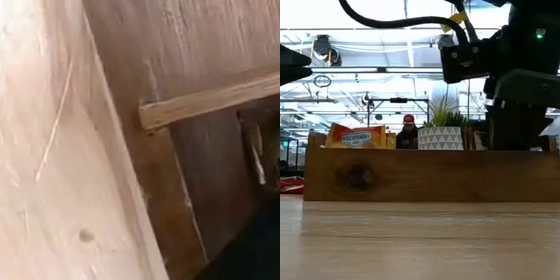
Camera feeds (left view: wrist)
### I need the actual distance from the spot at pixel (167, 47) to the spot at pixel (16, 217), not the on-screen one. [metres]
0.058 m or so.

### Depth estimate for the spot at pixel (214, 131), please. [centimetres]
Around 11.8 cm.

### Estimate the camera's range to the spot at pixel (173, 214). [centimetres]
Roughly 11.6 cm.

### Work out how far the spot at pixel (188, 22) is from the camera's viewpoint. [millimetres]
Depth: 114 mm.

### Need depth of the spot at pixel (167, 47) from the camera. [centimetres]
Somewhere near 11.5 cm.

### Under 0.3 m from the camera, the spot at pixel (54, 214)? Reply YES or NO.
YES.

